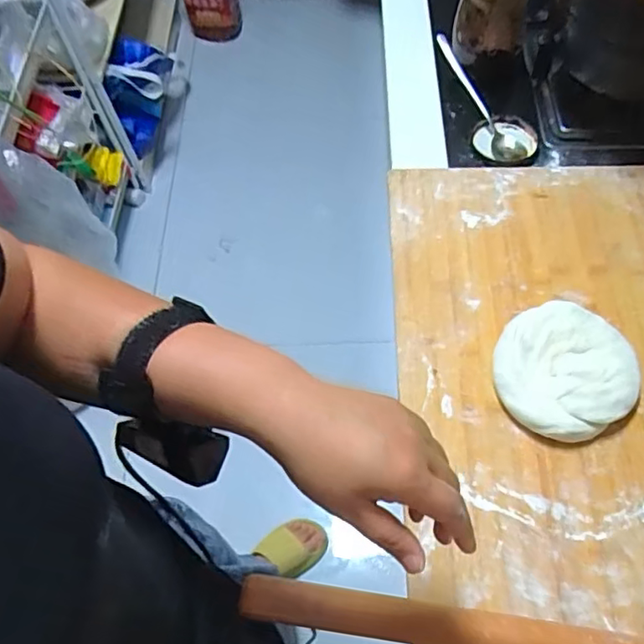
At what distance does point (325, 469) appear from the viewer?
32.4cm

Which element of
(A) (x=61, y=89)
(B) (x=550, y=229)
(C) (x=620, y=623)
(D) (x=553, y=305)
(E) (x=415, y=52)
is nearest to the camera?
(C) (x=620, y=623)

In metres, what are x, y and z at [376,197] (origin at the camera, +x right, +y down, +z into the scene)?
(0.227, -0.474, 2.370)

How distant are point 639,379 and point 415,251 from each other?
0.887 feet

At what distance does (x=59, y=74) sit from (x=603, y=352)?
1.275 metres

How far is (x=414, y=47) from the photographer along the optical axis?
1150 millimetres

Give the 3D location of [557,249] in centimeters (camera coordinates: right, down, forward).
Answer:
(26.5, -8.0, 65.4)

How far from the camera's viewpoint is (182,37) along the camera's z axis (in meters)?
2.295

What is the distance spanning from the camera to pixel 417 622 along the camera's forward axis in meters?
0.457

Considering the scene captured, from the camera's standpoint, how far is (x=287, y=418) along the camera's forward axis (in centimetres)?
33.4

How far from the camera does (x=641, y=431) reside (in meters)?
0.535

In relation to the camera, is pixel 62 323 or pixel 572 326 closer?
pixel 62 323

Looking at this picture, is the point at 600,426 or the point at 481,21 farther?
the point at 481,21

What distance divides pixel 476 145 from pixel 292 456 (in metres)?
0.574

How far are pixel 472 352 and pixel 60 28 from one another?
1181 mm

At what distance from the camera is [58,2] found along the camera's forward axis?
1327mm

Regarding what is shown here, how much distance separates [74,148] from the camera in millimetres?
1337

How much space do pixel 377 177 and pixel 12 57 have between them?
4.484 ft

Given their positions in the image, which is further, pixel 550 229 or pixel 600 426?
pixel 550 229

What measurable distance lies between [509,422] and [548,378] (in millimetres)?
56

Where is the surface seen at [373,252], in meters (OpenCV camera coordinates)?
(0.226, -0.273, 2.457)

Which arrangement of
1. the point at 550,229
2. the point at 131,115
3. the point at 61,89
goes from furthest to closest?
the point at 131,115, the point at 61,89, the point at 550,229

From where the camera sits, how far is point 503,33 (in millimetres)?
724
